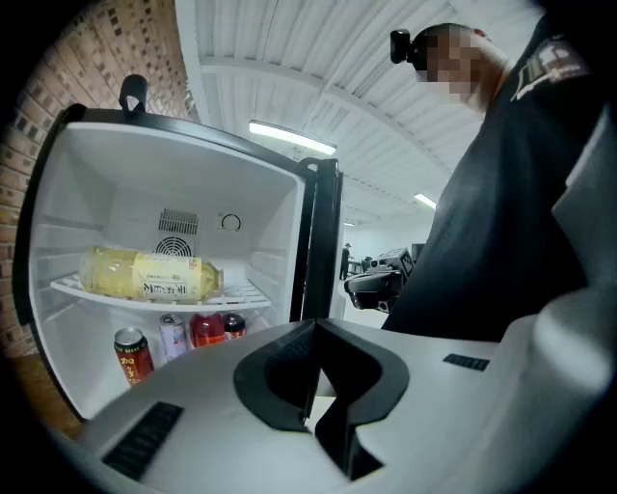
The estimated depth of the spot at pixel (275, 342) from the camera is 7.1 cm.
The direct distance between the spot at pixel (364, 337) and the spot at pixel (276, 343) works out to 4.9 cm.
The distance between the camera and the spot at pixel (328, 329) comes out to 8.6 cm.
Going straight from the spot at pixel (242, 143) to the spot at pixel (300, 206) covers 11.0 cm.
